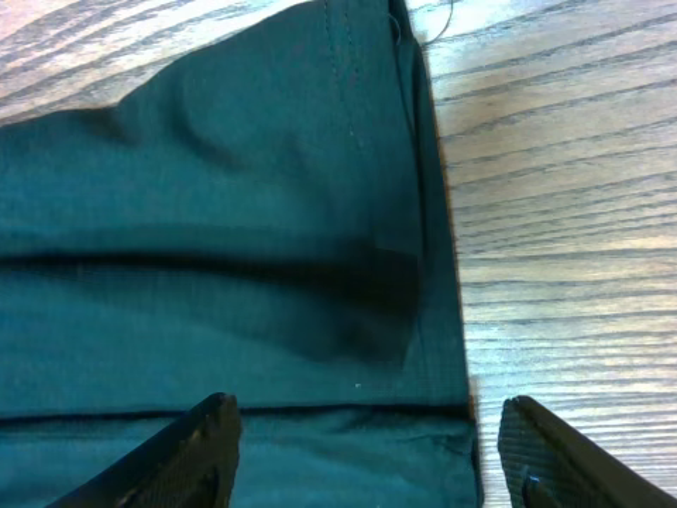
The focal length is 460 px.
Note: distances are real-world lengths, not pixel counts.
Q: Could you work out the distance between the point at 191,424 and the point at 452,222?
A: 12.0 centimetres.
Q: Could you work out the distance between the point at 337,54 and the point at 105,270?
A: 13.9 centimetres.
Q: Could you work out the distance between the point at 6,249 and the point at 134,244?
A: 6.4 centimetres.
